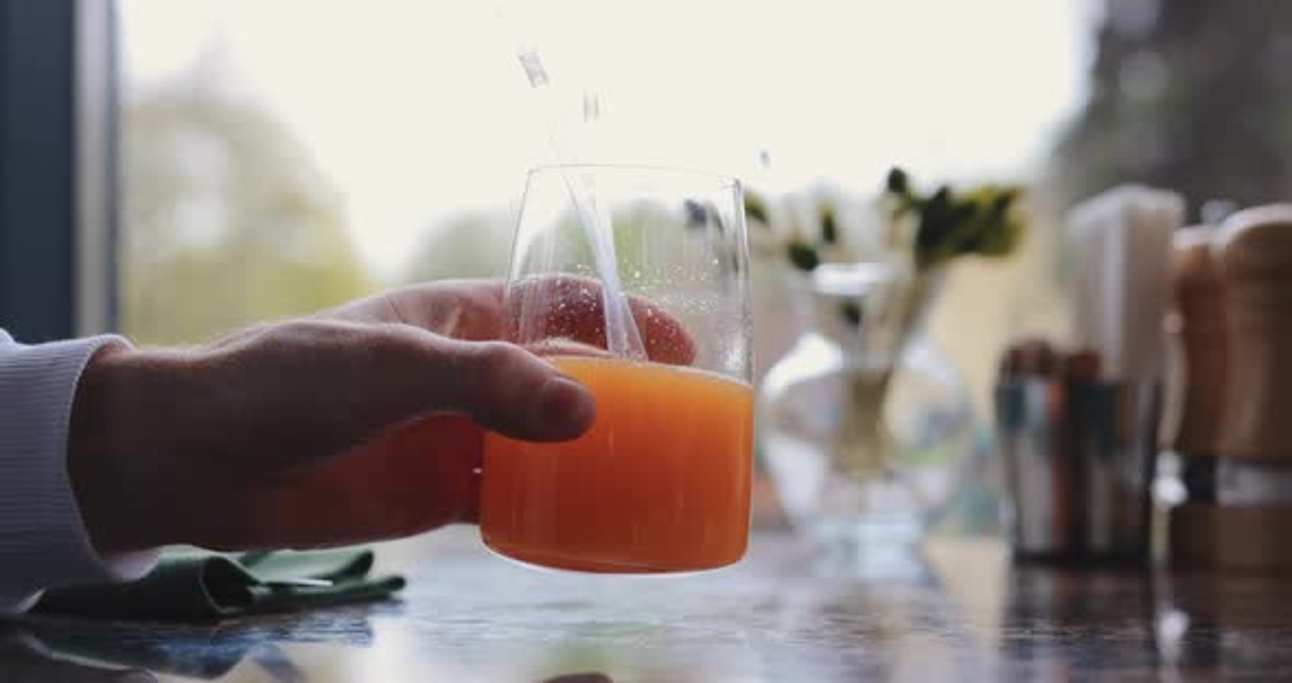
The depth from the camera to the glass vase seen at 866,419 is 112.1cm.
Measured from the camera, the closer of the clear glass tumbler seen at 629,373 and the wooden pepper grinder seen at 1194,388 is the clear glass tumbler.
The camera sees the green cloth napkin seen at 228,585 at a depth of 78.3cm.
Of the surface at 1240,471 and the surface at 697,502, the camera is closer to the surface at 697,502.
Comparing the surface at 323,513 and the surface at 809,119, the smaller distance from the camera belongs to the surface at 323,513.
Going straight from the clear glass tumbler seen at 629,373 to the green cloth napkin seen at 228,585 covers 18.1cm.
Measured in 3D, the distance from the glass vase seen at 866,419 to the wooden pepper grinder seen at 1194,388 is 17.7cm.
